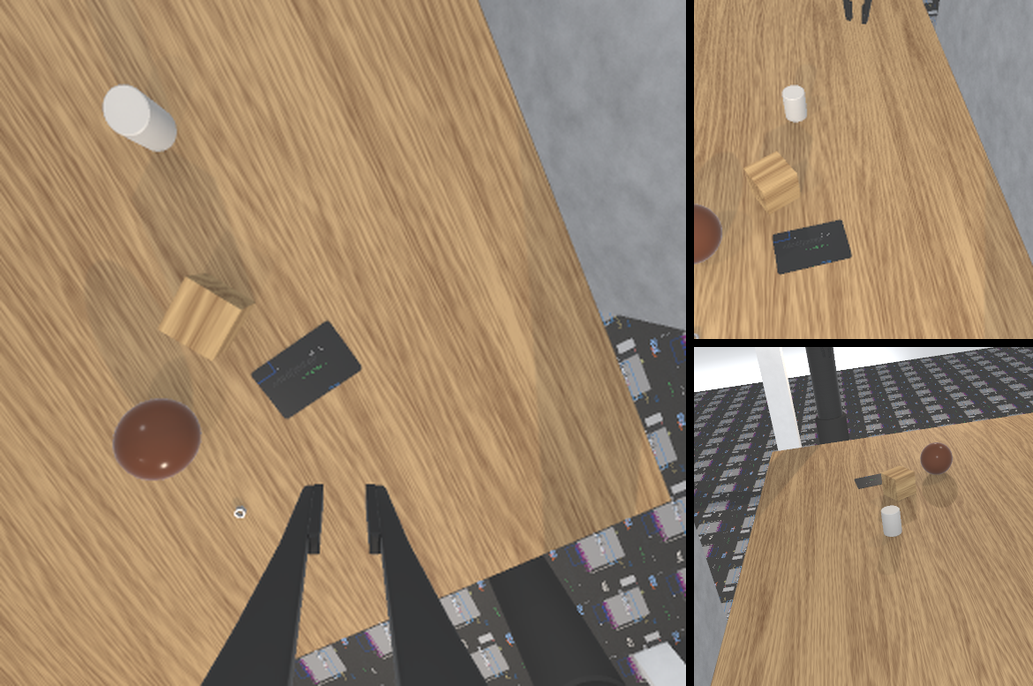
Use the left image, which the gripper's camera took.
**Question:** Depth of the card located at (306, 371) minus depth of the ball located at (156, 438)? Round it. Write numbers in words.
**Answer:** five centimetres

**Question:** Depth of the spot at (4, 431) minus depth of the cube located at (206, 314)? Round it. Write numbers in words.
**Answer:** seven centimetres

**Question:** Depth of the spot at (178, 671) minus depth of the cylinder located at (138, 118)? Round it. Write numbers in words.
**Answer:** sixteen centimetres

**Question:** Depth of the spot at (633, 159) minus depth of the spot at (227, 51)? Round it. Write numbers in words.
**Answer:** twenty-seven centimetres

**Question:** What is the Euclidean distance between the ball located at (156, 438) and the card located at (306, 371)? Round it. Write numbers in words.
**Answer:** thirteen centimetres

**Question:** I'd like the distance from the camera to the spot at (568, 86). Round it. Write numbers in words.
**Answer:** sixty-three centimetres

